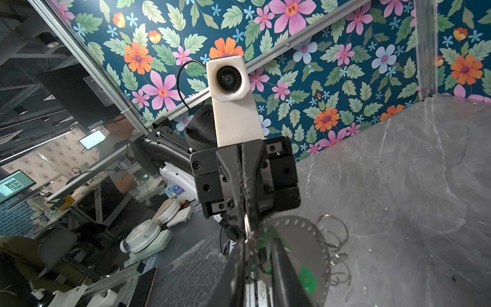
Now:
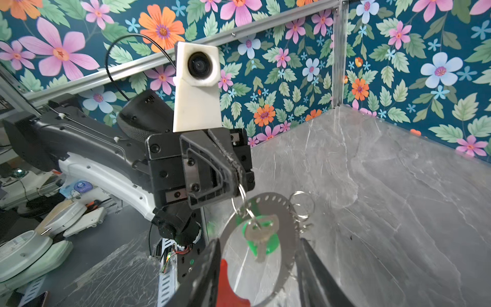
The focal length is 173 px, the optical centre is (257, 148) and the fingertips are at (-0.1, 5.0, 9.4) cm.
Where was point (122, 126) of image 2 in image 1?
[186, 138]
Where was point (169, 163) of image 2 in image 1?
[210, 178]
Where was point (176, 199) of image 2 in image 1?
[220, 210]
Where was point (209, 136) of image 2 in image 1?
[240, 153]
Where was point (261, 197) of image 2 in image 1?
[281, 221]
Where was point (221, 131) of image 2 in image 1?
[254, 144]
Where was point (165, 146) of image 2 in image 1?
[205, 163]
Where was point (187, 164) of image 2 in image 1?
[222, 180]
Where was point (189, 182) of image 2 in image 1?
[226, 198]
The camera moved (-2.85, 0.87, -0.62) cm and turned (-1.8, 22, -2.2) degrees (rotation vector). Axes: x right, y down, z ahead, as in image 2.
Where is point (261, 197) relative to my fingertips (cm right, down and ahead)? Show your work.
Match in image 1: (281, 221)
Lens distortion: small
With the camera's turn undone = (281, 221) rotated by (1.8, -22, 2.2) degrees = (211, 216)
Parallax in x = 211 - 261 = -50 px
Pixels from centre = 211 - 257 = -46 px
Depth = (focal length × move right - pixels from centre × move ahead) / parallax = (173 × (-2.85) - (-46) × (-0.62)) / (-50) = (-493.05 - 28.52) / (-50) = -521.57 / (-50) = 10.4 cm
Right of the camera ≈ 0.3 cm
Down from the camera ≈ 2.8 cm
Offset = (right, down, depth) - fingertips = (0.3, 2.8, 10.4) - (-0.1, 5.0, 9.4) = (0.4, -2.2, 1.0) cm
Is that point where the fingertips would close? no
